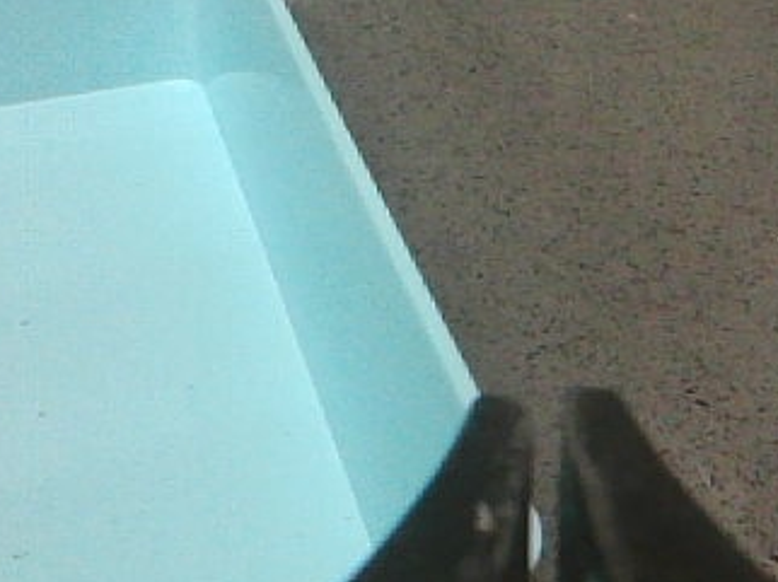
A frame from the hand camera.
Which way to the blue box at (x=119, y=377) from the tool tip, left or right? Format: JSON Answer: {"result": "left"}
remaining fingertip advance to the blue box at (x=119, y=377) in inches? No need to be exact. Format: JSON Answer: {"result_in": 9}
